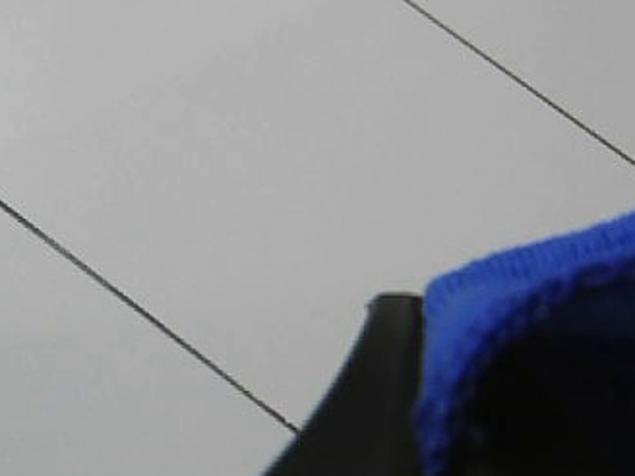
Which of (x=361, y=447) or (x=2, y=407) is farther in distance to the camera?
(x=2, y=407)

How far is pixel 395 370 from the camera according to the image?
97 mm

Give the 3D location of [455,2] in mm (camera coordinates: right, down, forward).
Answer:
(134, -228, 906)

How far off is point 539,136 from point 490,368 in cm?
82.2

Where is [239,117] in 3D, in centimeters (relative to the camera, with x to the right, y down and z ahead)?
(-7.4, -11.3, 90.1)

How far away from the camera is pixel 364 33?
0.906 meters

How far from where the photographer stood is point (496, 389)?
9.3cm

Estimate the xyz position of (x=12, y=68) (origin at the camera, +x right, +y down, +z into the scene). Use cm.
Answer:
(-28.1, -15.9, 91.4)

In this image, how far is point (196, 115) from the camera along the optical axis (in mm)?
902

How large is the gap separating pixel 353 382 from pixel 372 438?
0.011 metres

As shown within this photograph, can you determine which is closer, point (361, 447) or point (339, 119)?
point (361, 447)

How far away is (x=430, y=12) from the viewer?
907 mm

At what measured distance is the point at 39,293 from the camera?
2.916ft

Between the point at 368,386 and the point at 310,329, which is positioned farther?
the point at 310,329

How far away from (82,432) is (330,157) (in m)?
0.314

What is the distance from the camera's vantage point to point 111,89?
0.909 meters

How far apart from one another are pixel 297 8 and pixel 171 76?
0.135 meters

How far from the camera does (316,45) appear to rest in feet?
2.973

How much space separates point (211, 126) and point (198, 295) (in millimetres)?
154

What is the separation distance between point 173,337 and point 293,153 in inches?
7.60

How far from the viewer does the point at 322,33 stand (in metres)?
0.907
